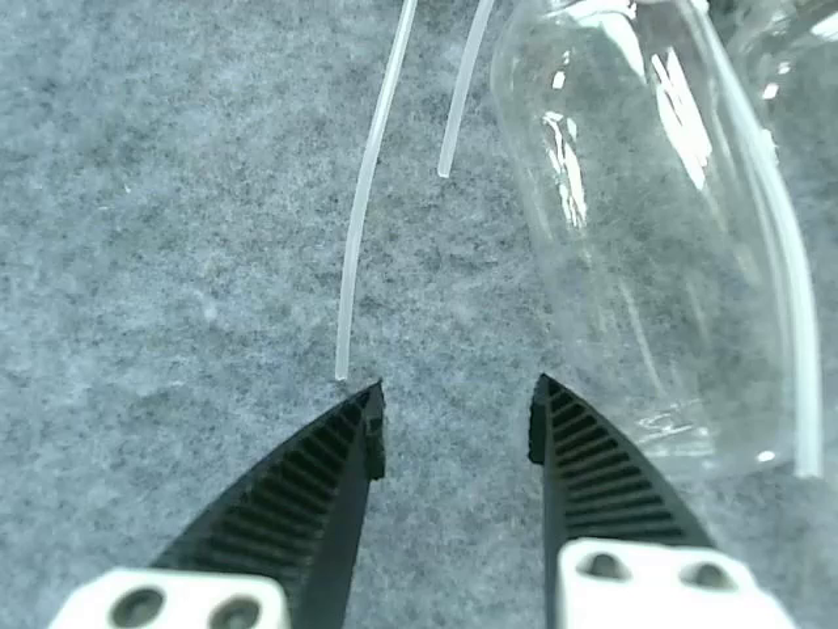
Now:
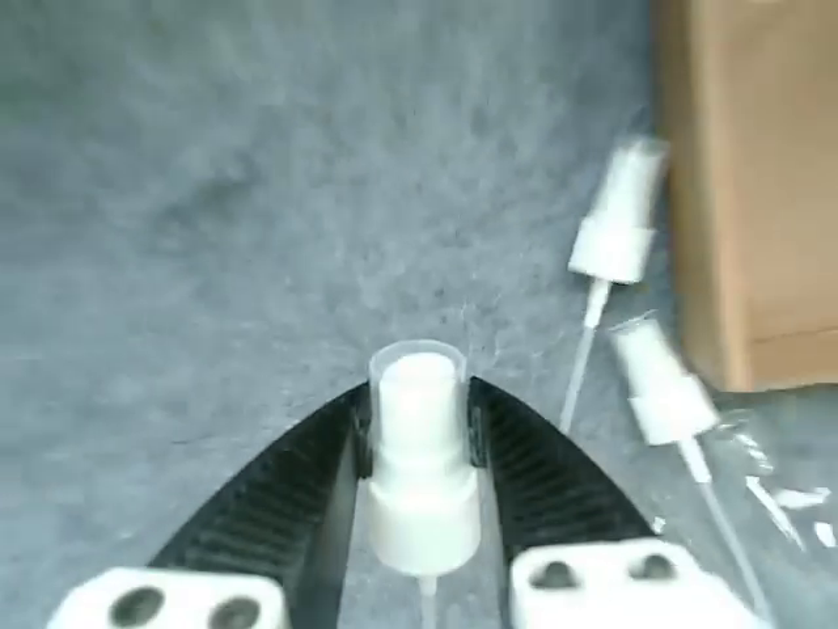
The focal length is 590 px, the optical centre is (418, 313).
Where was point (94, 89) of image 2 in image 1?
out of view
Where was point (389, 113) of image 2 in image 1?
out of view
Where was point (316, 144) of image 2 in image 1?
out of view
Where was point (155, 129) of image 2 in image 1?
out of view
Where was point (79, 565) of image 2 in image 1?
out of view
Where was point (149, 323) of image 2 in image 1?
out of view
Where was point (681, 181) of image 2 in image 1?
out of view
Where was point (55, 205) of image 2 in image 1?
out of view
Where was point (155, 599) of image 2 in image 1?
on the gripper
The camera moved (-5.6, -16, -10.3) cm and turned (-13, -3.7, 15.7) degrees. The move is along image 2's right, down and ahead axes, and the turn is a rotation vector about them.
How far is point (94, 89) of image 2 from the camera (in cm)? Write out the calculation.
Match in image 1: out of view, so can't triangulate
Depth by eye ≈ 21.5 cm
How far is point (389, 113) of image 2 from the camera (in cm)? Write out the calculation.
Match in image 1: out of view, so can't triangulate
Depth by eye ≈ 20.5 cm
